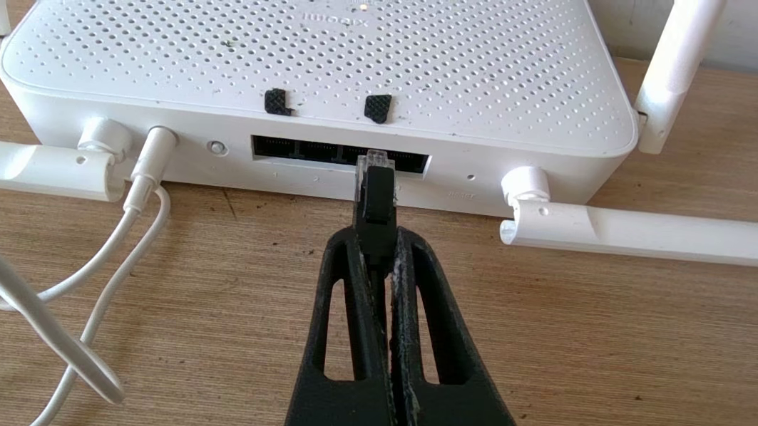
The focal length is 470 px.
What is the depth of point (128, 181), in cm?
15.1
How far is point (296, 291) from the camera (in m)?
0.144
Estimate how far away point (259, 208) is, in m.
0.159
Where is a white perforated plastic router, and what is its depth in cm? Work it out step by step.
Pixel: (495, 72)
Opposite edges: (19, 107), (630, 107)
Apparent span = 630 - 19 = 611 px
True span ≈ 19.1 cm
Distance = focal length * true span / apparent span = 470 * 19.1 / 611 = 14.7 cm
